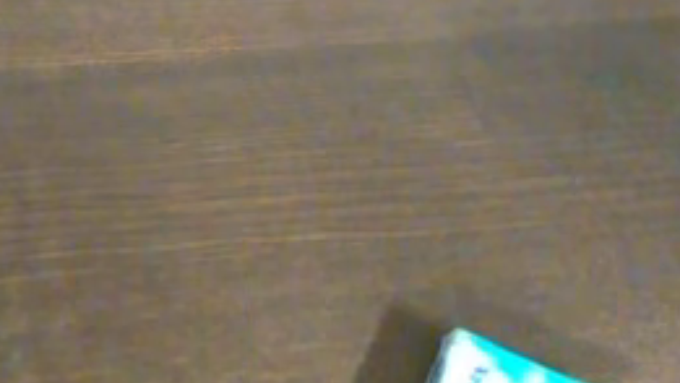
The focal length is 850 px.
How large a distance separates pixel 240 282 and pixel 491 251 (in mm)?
116

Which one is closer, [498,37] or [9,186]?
[9,186]

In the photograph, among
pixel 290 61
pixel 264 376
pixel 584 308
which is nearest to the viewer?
pixel 264 376

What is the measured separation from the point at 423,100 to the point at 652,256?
129 millimetres

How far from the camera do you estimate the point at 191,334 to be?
1.188 feet

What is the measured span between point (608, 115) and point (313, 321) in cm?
18.3

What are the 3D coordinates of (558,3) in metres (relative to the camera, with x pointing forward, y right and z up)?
(0.460, 0.113, 0.098)

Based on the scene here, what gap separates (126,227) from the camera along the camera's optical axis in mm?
378

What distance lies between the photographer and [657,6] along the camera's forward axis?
1.533 ft

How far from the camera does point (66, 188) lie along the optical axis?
381 millimetres

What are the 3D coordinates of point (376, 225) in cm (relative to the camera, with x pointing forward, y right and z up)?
(39.6, 1.6, -1.6)

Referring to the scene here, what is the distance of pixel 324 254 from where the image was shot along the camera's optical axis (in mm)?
386

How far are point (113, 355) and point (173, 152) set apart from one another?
0.329 ft

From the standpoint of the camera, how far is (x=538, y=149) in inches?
16.67

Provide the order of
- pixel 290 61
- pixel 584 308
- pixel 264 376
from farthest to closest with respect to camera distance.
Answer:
1. pixel 290 61
2. pixel 584 308
3. pixel 264 376

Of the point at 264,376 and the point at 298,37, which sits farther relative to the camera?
the point at 298,37

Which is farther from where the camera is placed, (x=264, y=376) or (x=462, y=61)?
(x=462, y=61)

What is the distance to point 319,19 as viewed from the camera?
0.437 metres

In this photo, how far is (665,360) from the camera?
0.388 m

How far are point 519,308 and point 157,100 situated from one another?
19.5 centimetres

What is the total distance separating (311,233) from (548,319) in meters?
0.112

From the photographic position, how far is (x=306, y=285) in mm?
379

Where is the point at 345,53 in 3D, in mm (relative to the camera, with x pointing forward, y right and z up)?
(430, 1, 69)
